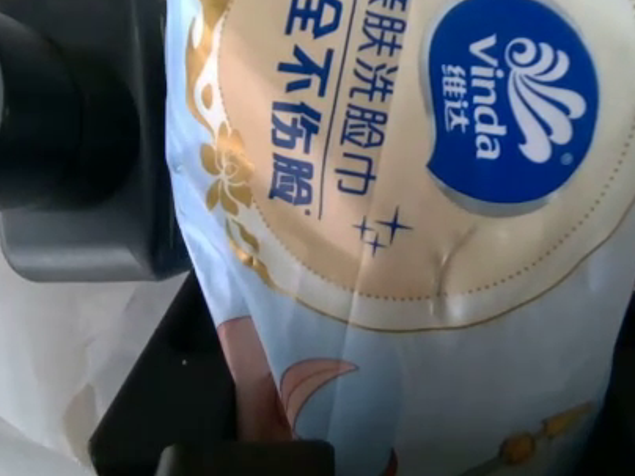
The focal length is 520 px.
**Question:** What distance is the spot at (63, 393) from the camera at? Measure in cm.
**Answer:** The depth is 20 centimeters.

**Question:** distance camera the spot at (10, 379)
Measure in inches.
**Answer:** The camera is 8 inches from the spot at (10, 379).

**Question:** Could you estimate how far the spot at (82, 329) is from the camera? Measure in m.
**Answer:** Roughly 0.20 meters.

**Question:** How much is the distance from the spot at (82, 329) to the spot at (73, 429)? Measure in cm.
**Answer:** Around 4 centimeters.

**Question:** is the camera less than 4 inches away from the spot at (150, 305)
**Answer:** Nope.

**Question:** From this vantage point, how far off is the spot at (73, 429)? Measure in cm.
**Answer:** 20 centimeters.

